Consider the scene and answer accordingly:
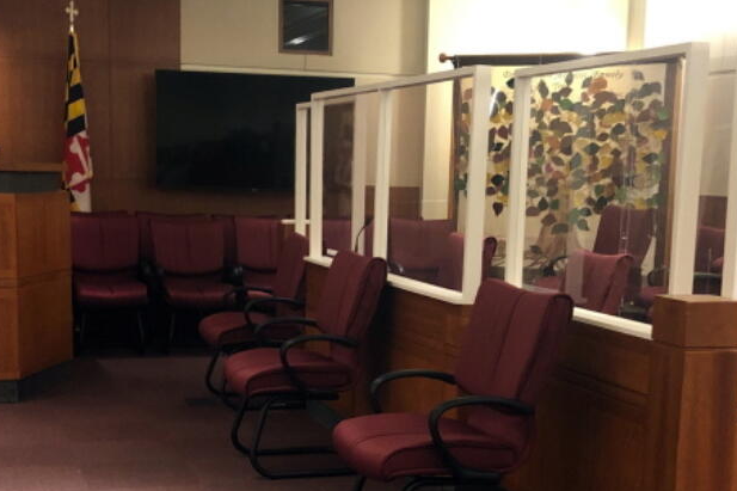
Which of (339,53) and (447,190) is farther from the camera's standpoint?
(339,53)

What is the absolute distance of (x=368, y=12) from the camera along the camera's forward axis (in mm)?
10161

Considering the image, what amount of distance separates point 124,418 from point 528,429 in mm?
3101

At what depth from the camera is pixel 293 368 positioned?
4.94m

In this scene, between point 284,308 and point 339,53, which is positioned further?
point 339,53

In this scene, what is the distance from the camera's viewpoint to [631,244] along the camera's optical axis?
3885 mm

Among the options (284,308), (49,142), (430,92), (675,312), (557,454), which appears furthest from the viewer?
(49,142)

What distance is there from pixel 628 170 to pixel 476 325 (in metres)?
0.79

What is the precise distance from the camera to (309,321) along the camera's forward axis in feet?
17.9

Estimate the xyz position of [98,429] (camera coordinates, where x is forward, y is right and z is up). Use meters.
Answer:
(5.88, -1.45, -0.99)

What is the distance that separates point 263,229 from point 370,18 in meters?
2.60

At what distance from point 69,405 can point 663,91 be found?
166 inches

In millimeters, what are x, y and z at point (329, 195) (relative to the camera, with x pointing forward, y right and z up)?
(6434, -228, 288)

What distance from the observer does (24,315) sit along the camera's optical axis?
6.46 metres

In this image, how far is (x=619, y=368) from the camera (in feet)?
11.9

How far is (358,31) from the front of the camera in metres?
10.1

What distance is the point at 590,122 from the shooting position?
4183 mm

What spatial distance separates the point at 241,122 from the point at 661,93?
6.58 metres

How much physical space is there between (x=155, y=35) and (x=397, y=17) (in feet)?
7.20

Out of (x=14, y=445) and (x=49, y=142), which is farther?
(x=49, y=142)

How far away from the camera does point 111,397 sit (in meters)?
6.75

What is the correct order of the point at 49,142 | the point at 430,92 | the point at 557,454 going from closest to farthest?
1. the point at 557,454
2. the point at 430,92
3. the point at 49,142

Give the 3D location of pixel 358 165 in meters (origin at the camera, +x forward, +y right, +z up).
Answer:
(5.87, -0.05, 0.42)
